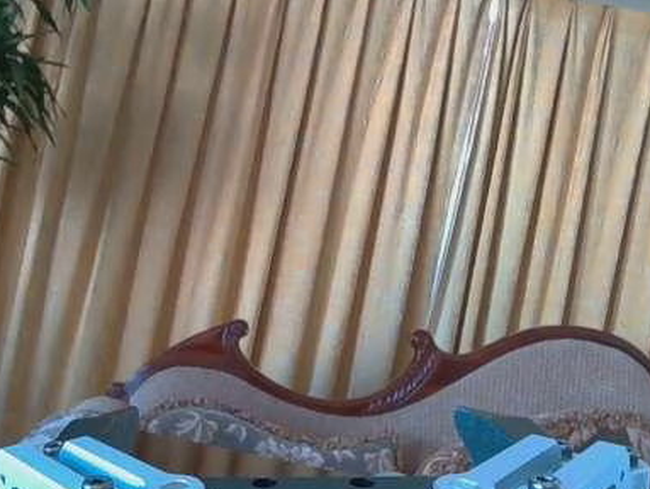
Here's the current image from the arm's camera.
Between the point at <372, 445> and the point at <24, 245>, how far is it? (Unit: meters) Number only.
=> 1.53
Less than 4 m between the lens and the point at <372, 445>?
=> Yes
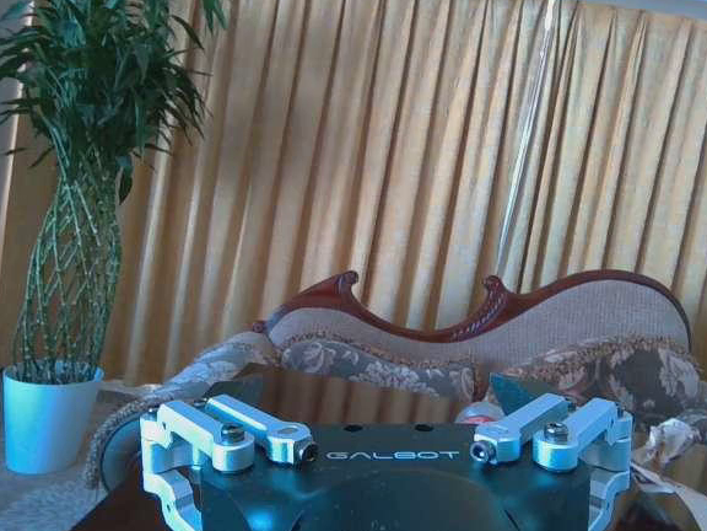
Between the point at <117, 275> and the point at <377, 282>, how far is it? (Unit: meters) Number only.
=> 1.19
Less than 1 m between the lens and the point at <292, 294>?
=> No
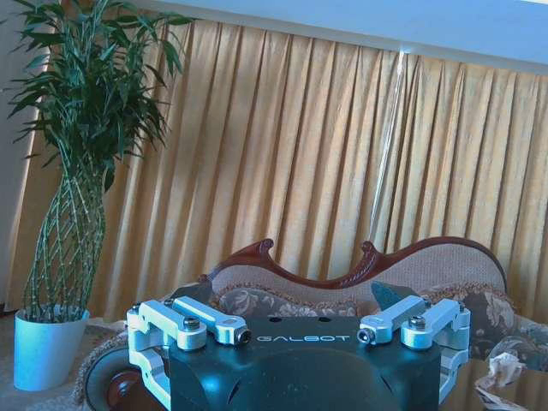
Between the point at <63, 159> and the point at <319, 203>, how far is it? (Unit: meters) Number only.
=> 1.59
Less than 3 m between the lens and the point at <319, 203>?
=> Yes
